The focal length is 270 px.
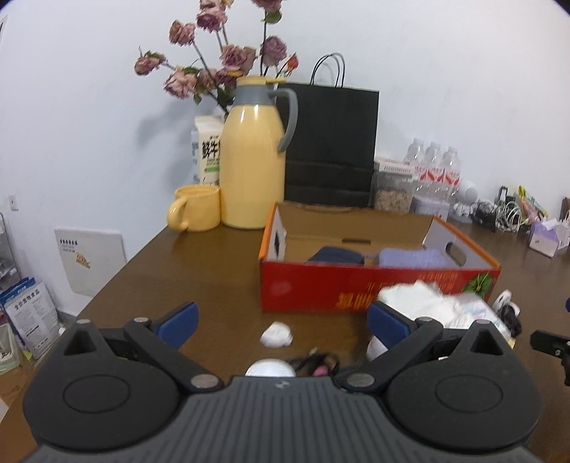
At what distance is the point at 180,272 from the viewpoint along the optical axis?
14.78 inches

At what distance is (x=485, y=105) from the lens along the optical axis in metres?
0.610

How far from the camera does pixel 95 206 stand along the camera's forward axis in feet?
2.691

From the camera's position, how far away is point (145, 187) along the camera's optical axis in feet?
2.581

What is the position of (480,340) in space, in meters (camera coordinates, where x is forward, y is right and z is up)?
(0.074, 0.074, -0.038)

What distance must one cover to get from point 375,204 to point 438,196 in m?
0.229

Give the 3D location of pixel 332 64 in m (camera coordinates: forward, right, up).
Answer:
(0.620, 0.136, 0.487)

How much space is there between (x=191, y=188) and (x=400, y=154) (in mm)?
591

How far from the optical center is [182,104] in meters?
0.684

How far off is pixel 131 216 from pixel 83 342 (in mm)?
898

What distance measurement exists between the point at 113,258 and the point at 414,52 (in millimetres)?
1273

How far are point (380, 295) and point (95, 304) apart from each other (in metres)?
0.345

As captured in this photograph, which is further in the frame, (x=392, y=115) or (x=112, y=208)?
(x=112, y=208)

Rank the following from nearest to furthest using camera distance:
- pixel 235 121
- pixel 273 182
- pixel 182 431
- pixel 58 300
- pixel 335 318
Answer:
1. pixel 182 431
2. pixel 335 318
3. pixel 235 121
4. pixel 273 182
5. pixel 58 300

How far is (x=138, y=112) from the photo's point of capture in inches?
27.16

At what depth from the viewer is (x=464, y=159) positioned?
69.3cm

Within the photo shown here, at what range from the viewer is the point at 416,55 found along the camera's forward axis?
0.580 meters

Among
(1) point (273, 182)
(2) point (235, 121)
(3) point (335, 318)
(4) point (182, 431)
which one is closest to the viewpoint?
(4) point (182, 431)

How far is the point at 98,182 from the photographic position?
0.784 m

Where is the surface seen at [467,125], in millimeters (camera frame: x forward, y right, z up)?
(650, 594, 364)

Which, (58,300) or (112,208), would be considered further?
(58,300)

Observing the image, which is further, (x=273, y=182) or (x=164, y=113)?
(x=164, y=113)

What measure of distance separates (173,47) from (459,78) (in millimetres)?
897
